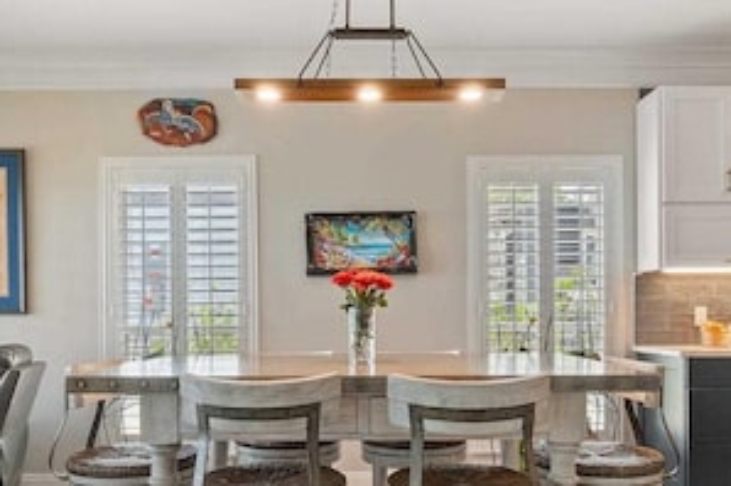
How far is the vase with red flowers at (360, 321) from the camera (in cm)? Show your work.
Endpoints: (378, 270), (352, 363)
Actual span ≈ 37.9 cm
Span in pixels = sqrt((378 - 352)^2 + (363 - 270)^2) = 97 px
Focal length ≈ 760 px
Distance from the camera = focal length * actual span / span in pixels = 760 * 37.9 / 97 = 296.9 cm
